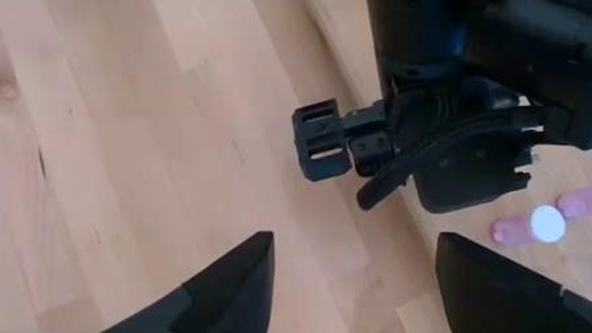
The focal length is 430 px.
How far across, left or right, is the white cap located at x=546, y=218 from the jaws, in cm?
16 right
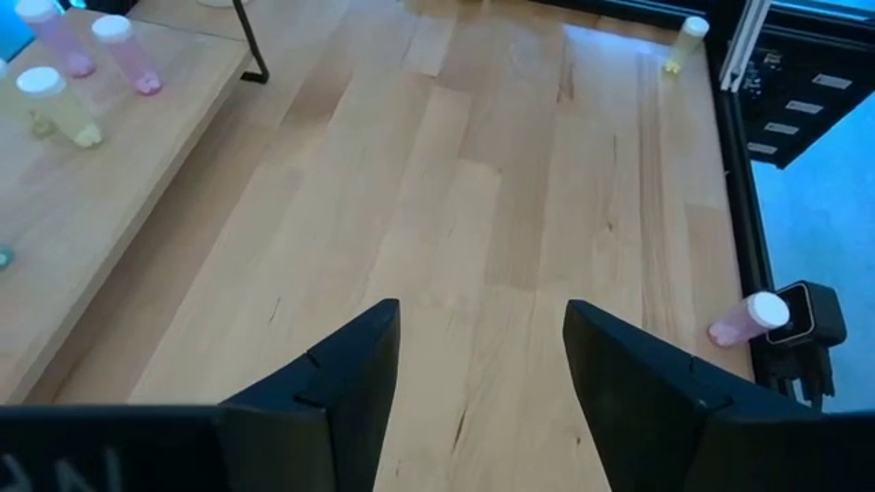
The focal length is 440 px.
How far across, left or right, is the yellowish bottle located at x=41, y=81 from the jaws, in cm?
30 left
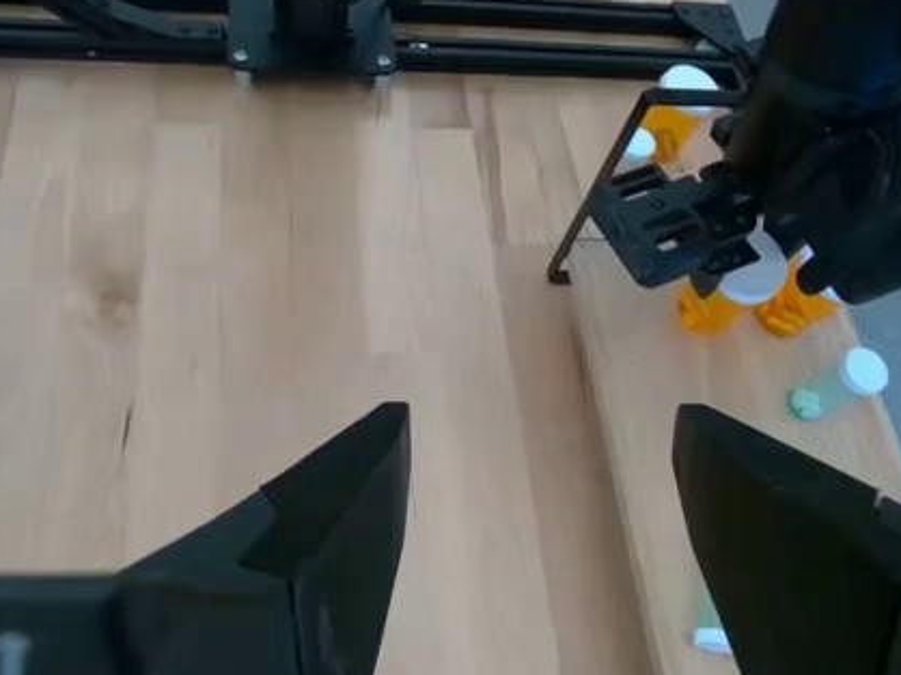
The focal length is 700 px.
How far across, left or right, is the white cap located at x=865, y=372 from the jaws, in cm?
21 right
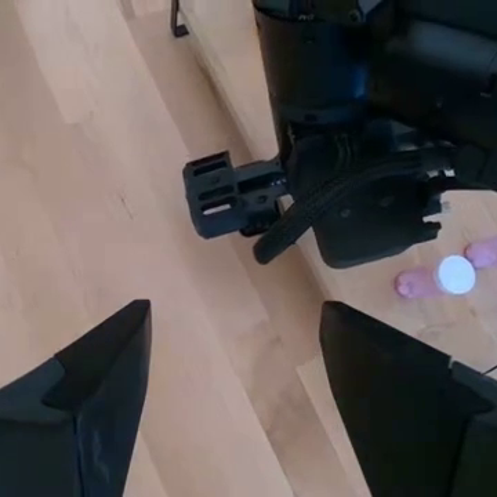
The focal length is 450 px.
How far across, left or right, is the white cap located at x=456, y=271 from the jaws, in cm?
17 right
